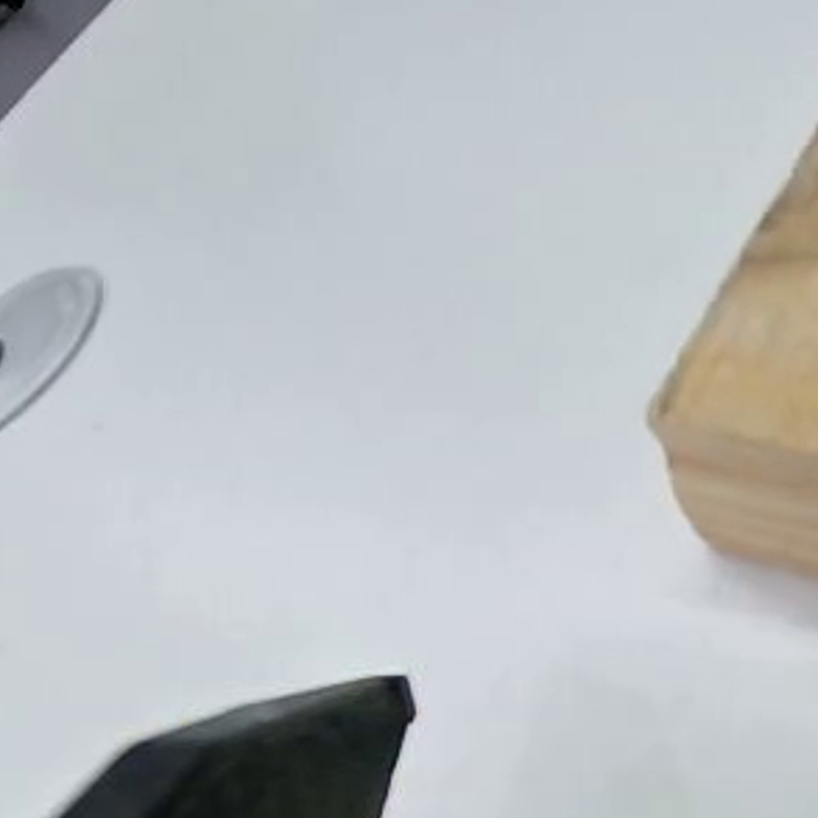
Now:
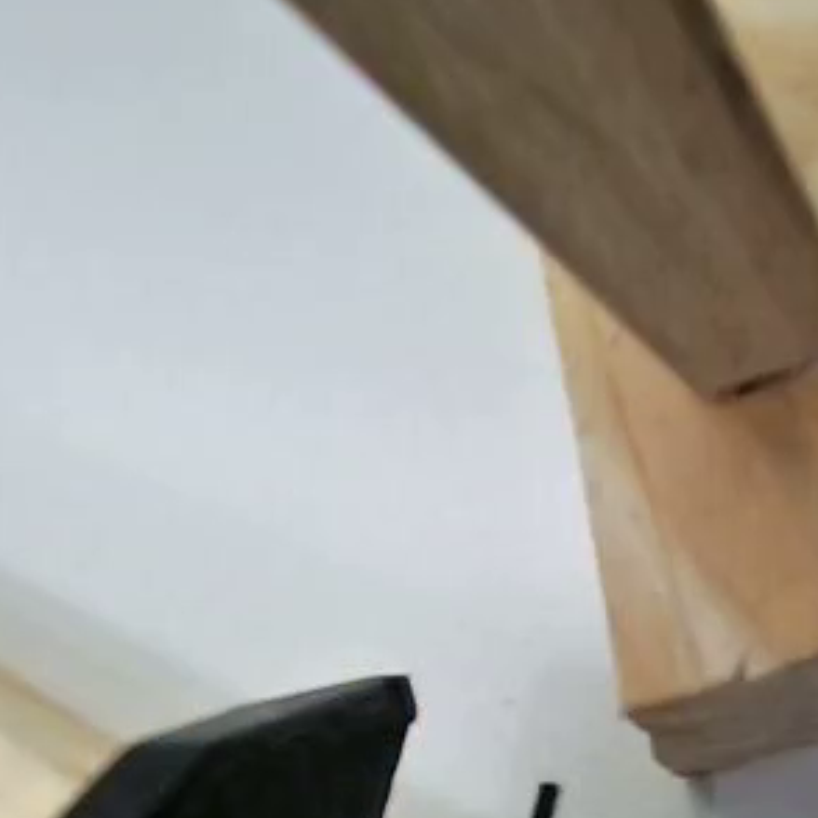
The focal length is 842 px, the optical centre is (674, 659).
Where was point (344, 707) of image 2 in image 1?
on the gripper
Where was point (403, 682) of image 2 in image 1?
on the gripper
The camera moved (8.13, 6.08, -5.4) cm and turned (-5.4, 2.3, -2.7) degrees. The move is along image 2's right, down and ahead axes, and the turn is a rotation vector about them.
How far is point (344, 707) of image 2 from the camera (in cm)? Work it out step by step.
In image 1: it moves with the camera, so can't triangulate
Depth ≈ 8.4 cm
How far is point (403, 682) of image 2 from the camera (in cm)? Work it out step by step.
In image 1: it moves with the camera, so can't triangulate
Depth ≈ 9.2 cm
